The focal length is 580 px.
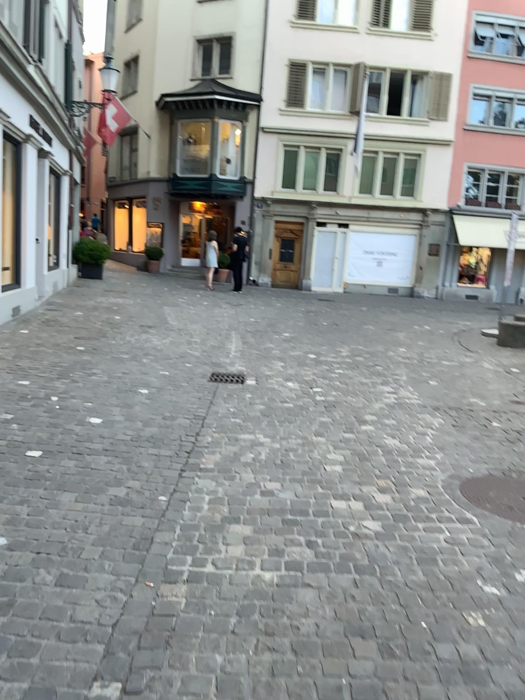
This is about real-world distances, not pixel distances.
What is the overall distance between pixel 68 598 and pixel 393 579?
1.30 metres

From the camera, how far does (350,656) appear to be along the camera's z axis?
1.94m

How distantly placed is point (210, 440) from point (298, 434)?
0.66 meters

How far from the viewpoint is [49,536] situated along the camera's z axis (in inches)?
102

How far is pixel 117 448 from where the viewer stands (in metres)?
3.71

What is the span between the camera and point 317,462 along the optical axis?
12.3 feet

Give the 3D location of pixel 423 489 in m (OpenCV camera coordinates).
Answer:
(0.95, 0.86, 3.41)

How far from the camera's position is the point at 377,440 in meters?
4.22

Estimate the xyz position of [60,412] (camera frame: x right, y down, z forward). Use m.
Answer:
(-1.47, 0.52, 4.28)

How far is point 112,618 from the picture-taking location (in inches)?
81.8

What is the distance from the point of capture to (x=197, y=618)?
2.11 metres

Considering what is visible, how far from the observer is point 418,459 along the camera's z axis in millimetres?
3883

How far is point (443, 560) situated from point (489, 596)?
0.95ft

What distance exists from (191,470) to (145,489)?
39 cm

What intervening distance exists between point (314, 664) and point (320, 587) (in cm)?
46

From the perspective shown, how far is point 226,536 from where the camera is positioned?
2.73 m

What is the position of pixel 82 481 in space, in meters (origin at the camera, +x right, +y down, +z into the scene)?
(-0.98, 0.76, 3.18)
